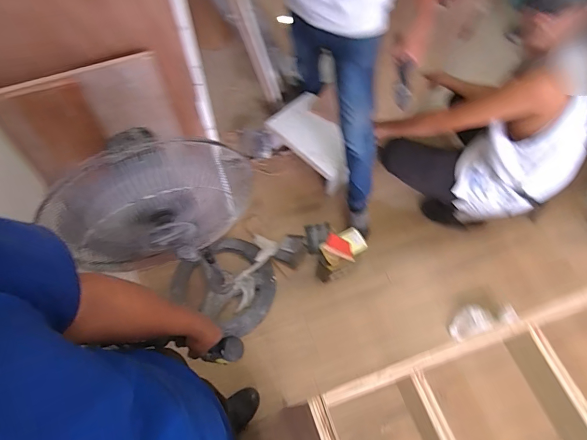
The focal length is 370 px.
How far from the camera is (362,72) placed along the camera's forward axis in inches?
44.90

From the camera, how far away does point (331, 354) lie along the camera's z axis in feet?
4.687

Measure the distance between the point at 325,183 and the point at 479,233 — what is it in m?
0.684

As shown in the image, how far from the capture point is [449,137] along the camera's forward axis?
4.706 feet

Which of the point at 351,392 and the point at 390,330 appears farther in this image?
the point at 390,330

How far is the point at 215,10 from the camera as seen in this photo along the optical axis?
5.663ft

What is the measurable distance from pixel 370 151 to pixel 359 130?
0.441 ft

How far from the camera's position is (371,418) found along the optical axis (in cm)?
129.7

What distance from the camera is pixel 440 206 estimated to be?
159.4 centimetres

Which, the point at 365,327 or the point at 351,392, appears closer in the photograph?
the point at 351,392

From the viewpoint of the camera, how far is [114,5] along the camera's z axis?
0.848m

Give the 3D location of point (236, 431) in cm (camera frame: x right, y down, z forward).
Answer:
(-18.9, 70.4, 122.5)

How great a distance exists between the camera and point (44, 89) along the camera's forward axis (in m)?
0.836

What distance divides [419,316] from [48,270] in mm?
1424

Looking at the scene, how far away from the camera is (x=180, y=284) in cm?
152.7

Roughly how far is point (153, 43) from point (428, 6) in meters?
0.965

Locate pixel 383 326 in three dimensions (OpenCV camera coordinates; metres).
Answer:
(0.356, 0.420, 1.462)

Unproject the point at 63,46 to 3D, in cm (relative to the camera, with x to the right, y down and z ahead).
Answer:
(-54.3, -41.1, 87.0)

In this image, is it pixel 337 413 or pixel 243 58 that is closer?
pixel 337 413

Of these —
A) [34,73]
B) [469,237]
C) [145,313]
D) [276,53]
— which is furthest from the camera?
[276,53]

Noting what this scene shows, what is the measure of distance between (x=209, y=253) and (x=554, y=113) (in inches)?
44.36

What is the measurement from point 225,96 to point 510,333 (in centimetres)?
163.2

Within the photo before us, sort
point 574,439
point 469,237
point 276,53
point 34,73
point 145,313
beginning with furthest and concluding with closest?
point 276,53 > point 469,237 > point 574,439 > point 34,73 > point 145,313
